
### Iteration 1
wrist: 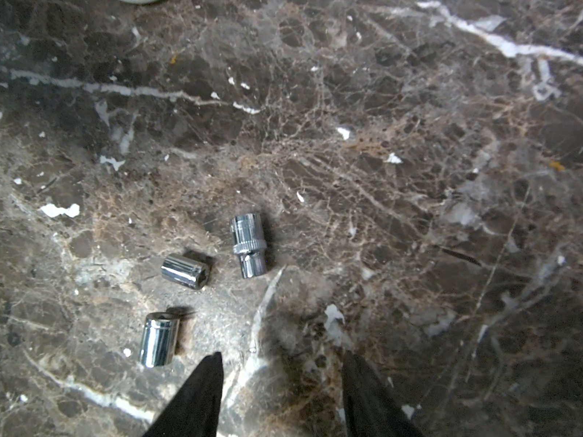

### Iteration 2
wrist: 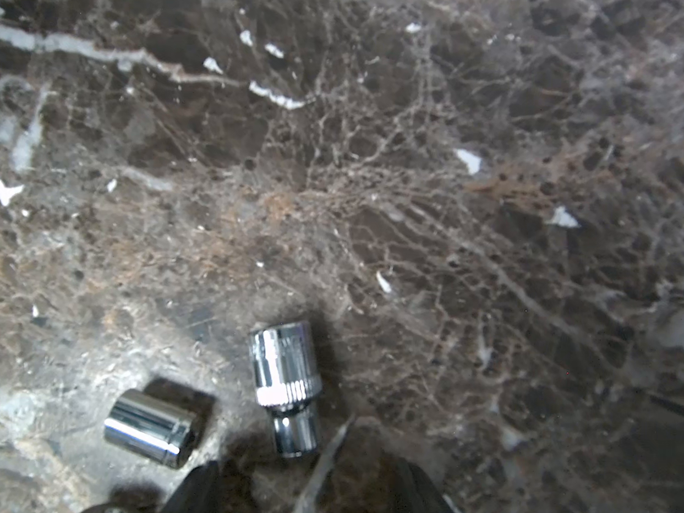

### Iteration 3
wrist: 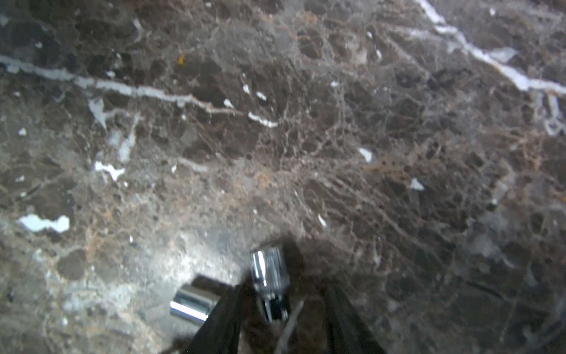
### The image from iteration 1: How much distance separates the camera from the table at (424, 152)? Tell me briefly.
Depth: 129 mm.

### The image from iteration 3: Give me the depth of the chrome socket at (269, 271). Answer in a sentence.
That's 90 mm.

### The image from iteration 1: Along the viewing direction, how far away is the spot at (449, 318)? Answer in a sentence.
The depth is 116 mm.

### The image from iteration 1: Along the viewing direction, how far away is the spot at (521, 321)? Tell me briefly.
Looks like 113 mm.

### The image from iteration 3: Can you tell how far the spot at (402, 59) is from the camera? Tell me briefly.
Maybe 108 mm.

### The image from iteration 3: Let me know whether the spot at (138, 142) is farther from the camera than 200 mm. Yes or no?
No.

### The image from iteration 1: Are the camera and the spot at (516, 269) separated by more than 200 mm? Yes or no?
No.

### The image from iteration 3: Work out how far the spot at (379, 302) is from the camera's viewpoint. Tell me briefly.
Roughly 95 mm from the viewpoint.

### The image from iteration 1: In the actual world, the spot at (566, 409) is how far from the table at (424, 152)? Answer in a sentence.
The distance is about 117 mm.

